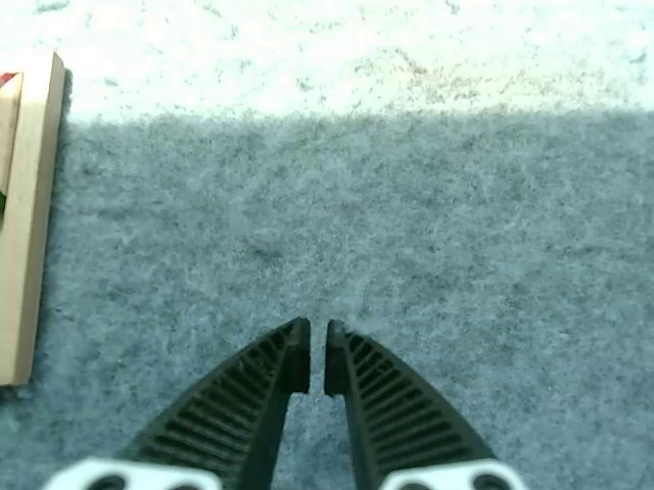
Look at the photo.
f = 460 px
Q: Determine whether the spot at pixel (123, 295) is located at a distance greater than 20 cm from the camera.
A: No.
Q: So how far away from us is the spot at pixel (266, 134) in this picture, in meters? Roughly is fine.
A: 0.17 m.
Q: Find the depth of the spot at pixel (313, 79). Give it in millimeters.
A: 177 mm.
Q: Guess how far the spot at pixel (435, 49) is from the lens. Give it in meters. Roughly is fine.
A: 0.18 m.
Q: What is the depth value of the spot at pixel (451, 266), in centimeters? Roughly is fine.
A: 16 cm.
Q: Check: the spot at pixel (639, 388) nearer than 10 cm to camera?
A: No.
